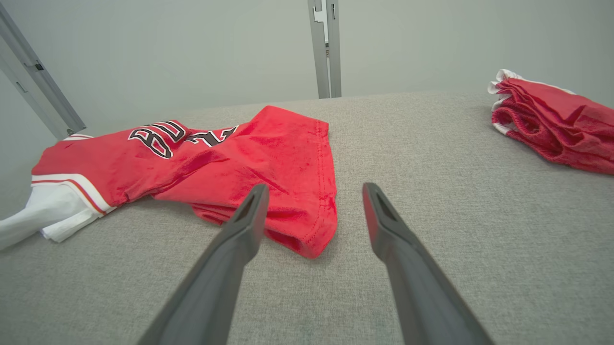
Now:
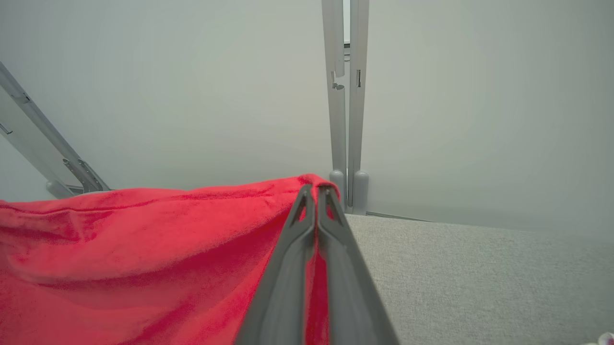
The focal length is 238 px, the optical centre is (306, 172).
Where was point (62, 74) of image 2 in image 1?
[90, 39]
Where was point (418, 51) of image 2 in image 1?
out of view
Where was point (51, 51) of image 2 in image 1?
[81, 18]
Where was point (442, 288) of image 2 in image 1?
[416, 99]
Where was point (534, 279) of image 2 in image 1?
[480, 91]
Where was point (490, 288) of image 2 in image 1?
[450, 96]
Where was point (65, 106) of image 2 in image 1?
[89, 71]
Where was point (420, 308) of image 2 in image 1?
[402, 106]
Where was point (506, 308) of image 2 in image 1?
[461, 100]
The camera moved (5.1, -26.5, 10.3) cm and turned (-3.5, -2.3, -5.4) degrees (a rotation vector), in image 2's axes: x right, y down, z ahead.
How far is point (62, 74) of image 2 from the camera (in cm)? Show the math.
In image 1: (90, 39)
Lens distortion: too large to triangulate
Depth by eye ~ 61.3 cm
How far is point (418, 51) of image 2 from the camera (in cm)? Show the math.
In image 1: out of view, so can't triangulate
Depth by eye ~ 43.1 cm
